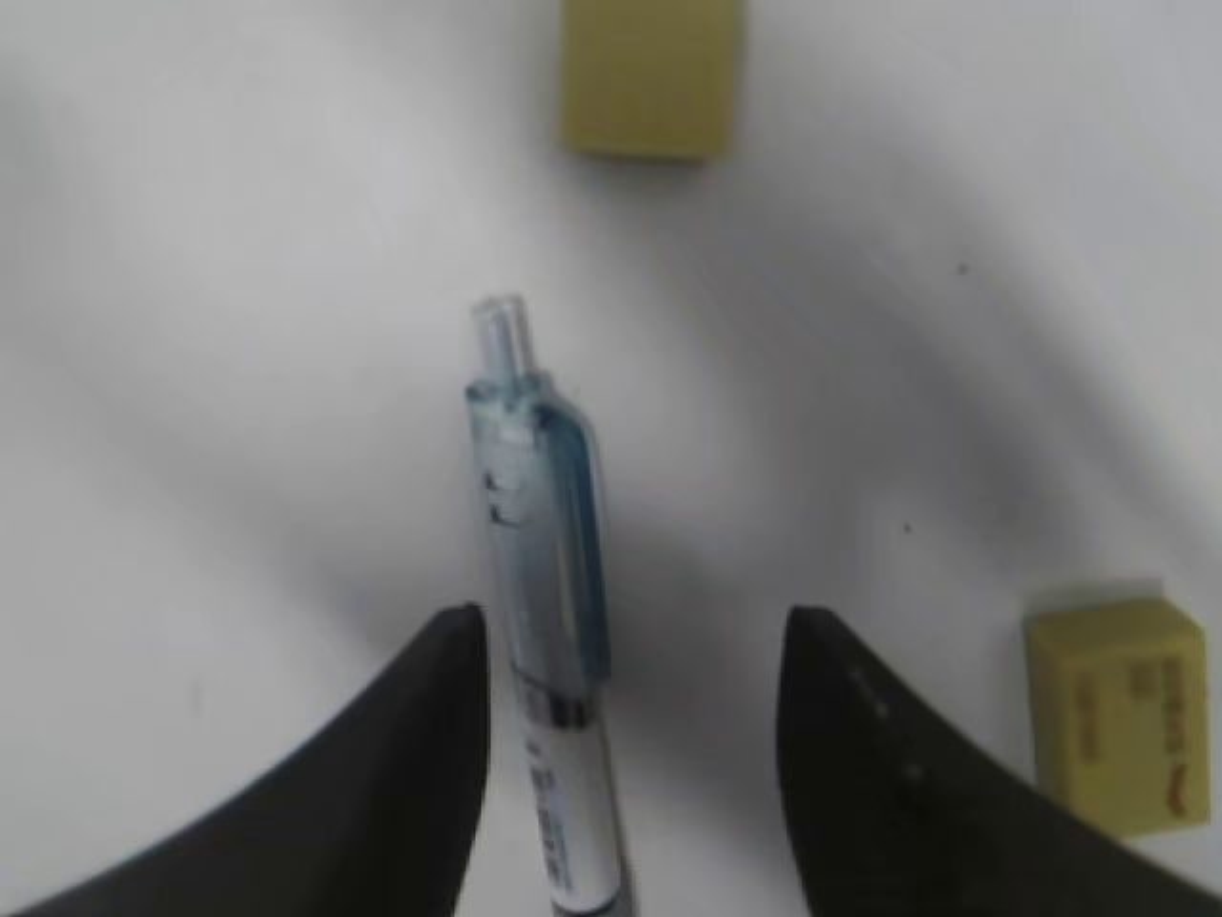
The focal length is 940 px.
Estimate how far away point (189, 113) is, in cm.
12.9
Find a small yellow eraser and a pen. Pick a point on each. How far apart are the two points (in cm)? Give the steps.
Small yellow eraser: pixel (652, 65), depth ≈ 11.8 cm
Pen: pixel (531, 440), depth ≈ 13.7 cm
Offset across the image ≈ 5.0 cm
Depth offset = 13.7 - 11.8 = 1.9 cm
Distance = √(offset across the image² + depth offset²) = √(5.0² + 1.9²) = 5.3 cm
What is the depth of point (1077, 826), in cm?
7.3
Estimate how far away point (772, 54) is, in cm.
12.8
